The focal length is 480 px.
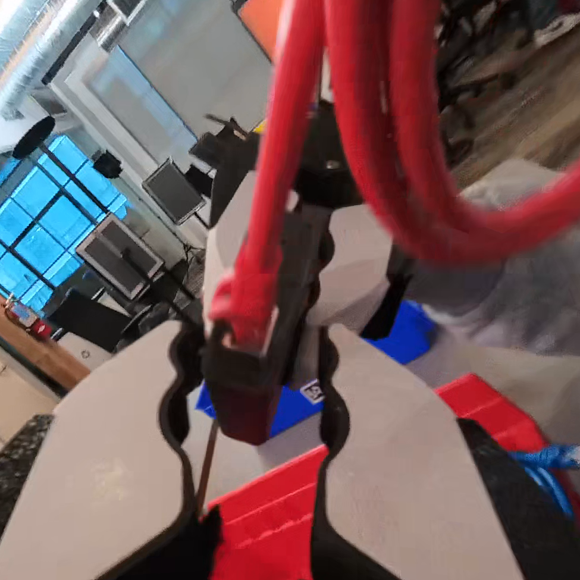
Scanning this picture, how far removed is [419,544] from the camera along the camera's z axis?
66mm

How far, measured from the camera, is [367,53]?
69 millimetres

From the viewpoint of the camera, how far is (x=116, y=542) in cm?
6.2

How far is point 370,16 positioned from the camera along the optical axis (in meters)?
0.07

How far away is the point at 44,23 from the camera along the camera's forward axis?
16.183ft

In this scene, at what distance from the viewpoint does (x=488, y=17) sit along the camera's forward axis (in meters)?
4.42

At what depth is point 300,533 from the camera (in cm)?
38.3

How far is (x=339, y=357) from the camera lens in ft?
0.36
